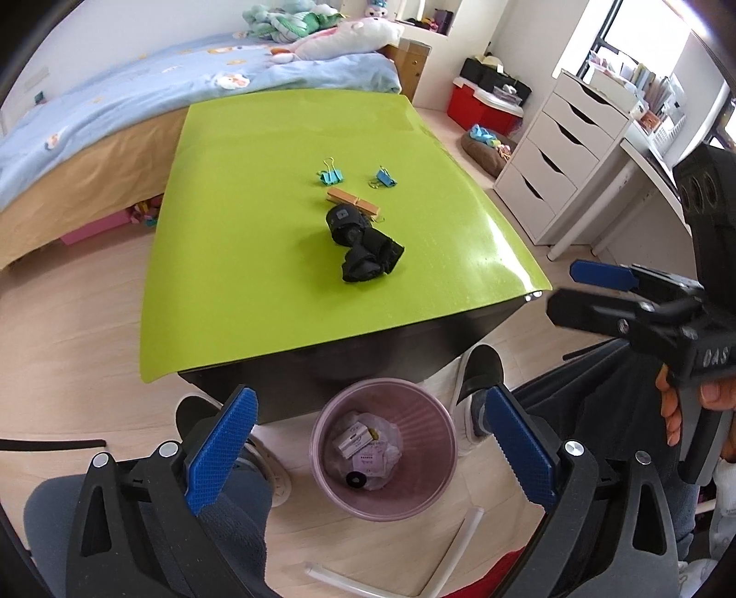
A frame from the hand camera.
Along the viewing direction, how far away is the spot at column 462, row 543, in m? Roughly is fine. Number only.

0.43

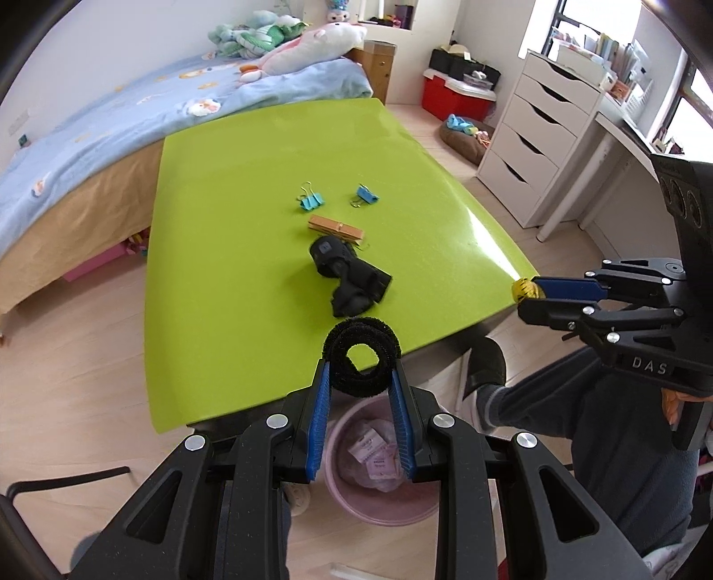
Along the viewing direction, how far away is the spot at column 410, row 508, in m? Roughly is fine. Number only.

0.33

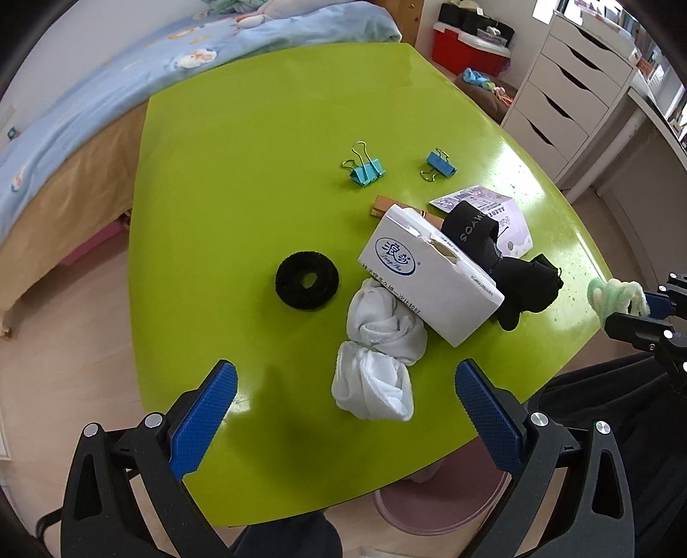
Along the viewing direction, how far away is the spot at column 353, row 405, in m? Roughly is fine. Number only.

0.11

